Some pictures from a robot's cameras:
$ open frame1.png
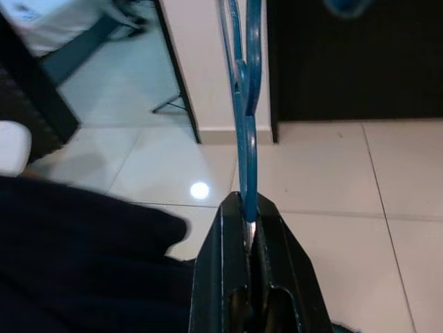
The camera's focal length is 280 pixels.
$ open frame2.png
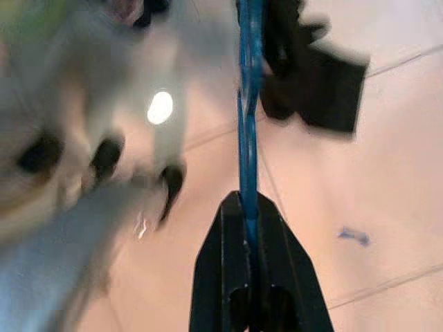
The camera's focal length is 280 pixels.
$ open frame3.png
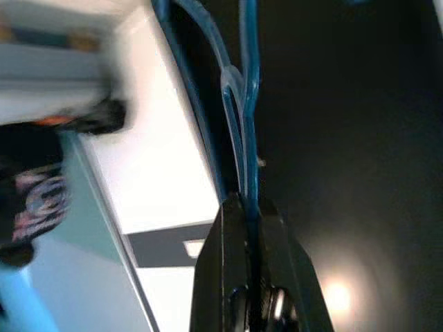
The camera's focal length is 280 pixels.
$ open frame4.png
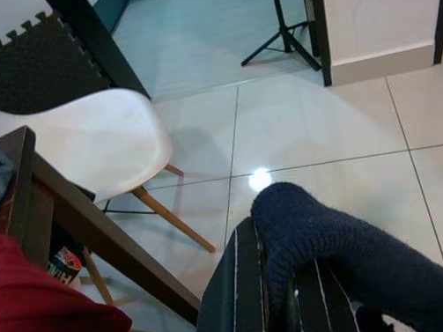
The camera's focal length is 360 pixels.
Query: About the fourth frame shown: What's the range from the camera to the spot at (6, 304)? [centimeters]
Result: 26.8
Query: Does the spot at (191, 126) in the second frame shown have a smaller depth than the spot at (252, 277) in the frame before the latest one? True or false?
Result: false
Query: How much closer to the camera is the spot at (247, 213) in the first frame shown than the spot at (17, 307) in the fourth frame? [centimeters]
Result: 18.6
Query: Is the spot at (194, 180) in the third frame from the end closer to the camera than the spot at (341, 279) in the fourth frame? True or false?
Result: false
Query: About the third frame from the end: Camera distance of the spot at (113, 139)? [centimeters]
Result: 70.0
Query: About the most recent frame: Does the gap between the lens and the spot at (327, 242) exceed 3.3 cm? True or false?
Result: true
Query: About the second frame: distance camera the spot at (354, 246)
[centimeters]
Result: 74.0
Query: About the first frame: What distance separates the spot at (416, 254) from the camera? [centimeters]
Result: 83.5
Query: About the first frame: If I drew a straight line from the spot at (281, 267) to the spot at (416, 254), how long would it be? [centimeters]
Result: 98.4
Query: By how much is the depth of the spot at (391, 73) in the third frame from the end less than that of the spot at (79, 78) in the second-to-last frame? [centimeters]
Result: 15.4
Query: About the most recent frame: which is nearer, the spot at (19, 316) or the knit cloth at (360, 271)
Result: knit cloth at (360, 271)
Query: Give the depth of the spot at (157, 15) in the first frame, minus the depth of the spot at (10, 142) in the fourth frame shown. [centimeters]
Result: 50.4
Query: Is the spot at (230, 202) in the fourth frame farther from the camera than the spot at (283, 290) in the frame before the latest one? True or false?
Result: true
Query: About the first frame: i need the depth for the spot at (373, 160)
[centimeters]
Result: 107.2
